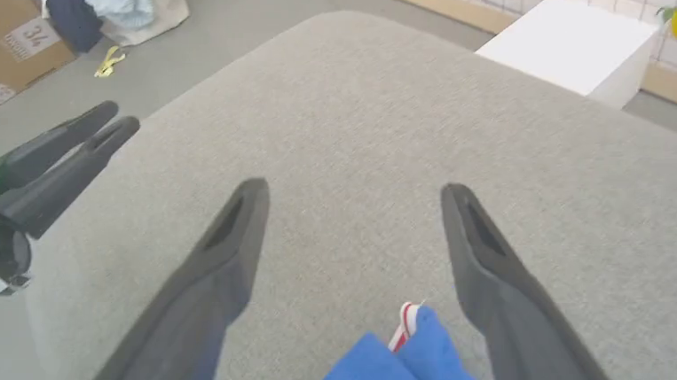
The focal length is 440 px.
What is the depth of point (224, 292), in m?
0.08
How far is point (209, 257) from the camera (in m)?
0.08
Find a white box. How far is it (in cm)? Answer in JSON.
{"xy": [576, 45], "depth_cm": 78.0}
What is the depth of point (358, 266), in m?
0.32
